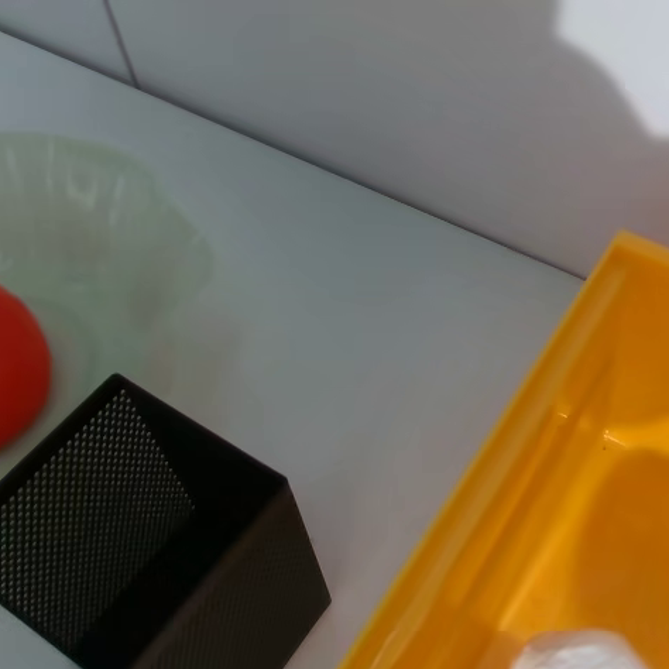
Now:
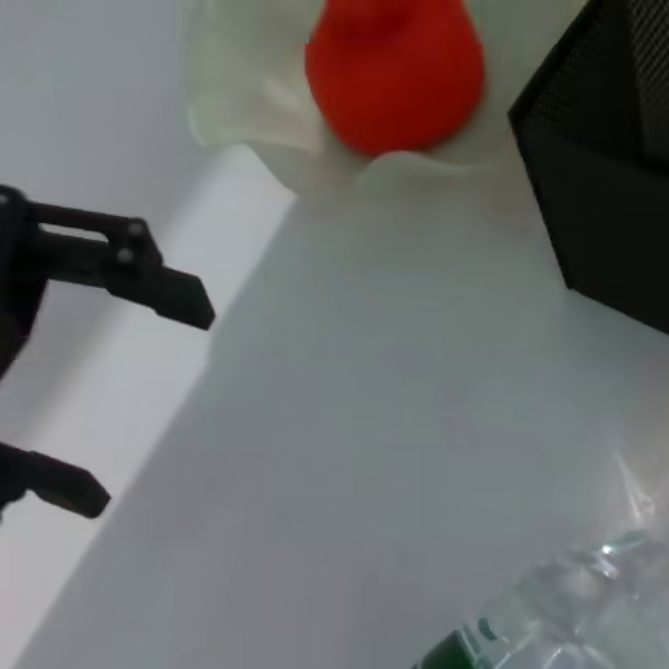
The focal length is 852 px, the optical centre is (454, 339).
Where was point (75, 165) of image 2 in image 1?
out of view
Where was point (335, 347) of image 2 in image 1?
out of view
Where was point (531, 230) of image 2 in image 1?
hidden
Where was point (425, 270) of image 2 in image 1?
out of view
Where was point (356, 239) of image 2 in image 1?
out of view
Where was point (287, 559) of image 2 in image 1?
out of view
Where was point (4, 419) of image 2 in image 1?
out of view
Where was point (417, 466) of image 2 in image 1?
out of view
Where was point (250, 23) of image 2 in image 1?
out of view
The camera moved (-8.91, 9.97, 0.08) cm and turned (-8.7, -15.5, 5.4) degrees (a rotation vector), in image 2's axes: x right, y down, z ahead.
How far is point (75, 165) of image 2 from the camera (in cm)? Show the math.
Match in image 1: out of view, so can't triangulate
Estimated depth ≈ 48.7 cm
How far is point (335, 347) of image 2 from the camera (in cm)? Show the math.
Match in image 1: out of view, so can't triangulate
Estimated depth ≈ 38.7 cm
